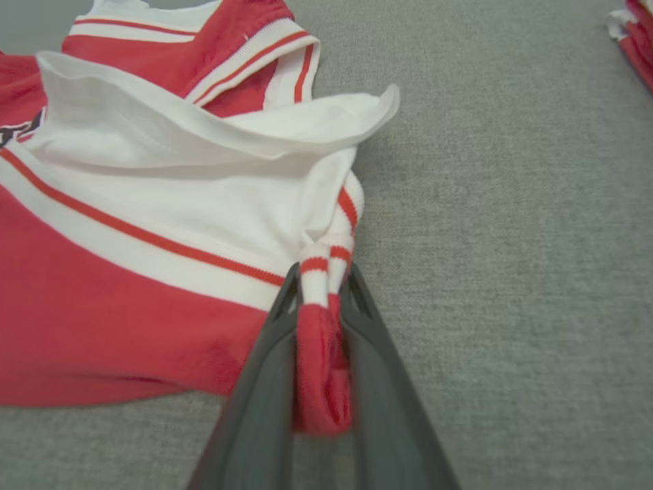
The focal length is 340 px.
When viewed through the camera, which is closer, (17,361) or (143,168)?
(17,361)

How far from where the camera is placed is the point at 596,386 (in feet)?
0.279

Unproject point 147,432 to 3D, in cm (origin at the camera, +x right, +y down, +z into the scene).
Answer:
(-4.9, 5.2, 8.9)

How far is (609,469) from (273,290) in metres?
0.092

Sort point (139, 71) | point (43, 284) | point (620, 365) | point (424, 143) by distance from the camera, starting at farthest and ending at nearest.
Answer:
point (139, 71)
point (424, 143)
point (43, 284)
point (620, 365)

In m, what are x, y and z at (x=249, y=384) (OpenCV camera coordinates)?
(-0.015, 0.026, 0.063)

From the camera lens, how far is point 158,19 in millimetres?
199

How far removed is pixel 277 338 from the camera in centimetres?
7.3

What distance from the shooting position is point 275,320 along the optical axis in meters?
0.078

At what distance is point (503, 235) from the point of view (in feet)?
0.359

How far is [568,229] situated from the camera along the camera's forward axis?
0.109 m

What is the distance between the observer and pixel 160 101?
114mm

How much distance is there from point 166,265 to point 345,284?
0.199 ft

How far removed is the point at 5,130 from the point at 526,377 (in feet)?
0.854

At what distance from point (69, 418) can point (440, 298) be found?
114mm

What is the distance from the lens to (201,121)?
11.4cm

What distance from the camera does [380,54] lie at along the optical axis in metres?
0.180

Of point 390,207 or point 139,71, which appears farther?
point 139,71

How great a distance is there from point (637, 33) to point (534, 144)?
0.096 m

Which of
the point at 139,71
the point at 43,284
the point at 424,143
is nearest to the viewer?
the point at 43,284

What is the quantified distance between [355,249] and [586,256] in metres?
0.070

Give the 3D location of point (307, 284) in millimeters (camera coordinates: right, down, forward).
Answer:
(-4, 10, 82)
